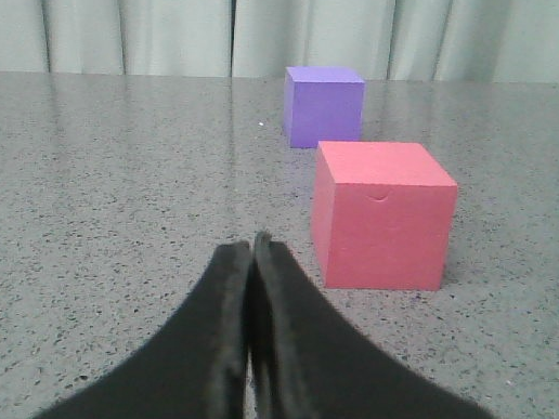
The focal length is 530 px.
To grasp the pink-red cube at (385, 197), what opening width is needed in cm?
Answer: approx. 7.7 centimetres
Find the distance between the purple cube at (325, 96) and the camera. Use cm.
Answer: approx. 44.8 centimetres
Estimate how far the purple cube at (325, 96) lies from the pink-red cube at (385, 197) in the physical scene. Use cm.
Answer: approx. 20.7 centimetres
